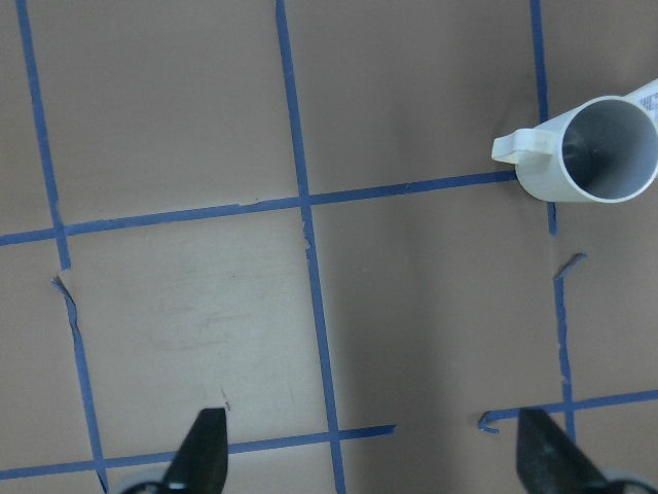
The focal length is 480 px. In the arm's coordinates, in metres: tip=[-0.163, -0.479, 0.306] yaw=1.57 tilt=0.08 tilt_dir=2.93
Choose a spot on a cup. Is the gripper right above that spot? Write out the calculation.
Cup: at (601, 149)
Going straight down, the gripper lands at: (341, 296)
Gap right in the picture ≈ 0.241 m
Gap up in the picture ≈ 0.133 m
Picture right, in the arm's axes = (cos(yaw), sin(yaw)) = (cos(1.57), sin(1.57)) = (0.001, 1.000)
Picture up, in the arm's axes = (-sin(yaw), cos(yaw)) = (-1.000, 0.001)
Move = gap right × picture right + gap up × picture up = 0.241 × (0.001, 1.000) + 0.133 × (-1.000, 0.001) = (-0.133, 0.241) m
Goal = tip + move = (-0.163, -0.479) + (-0.133, 0.241) = (-0.296, -0.238) m
Length of the move = √((-0.133)² + 0.241²) = 0.275 m
Lined up (within 0.02 m)? 0.275 ≥ 0.02, so no
